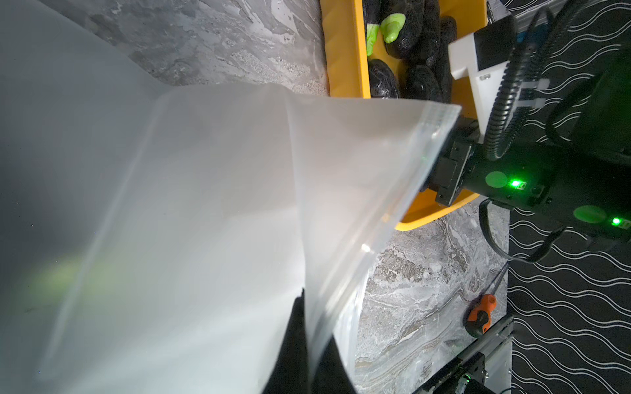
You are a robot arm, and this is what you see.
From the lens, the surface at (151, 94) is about 16.3 cm away.
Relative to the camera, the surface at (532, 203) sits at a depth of 17.9 cm.
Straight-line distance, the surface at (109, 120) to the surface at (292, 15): 18.1 cm.
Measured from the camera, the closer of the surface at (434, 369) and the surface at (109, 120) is the surface at (109, 120).
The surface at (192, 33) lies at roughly 17.5 cm from the camera.
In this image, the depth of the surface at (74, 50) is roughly 14.0 cm.
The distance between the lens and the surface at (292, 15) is 22.1 cm.
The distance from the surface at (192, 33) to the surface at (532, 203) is 30.3 cm.
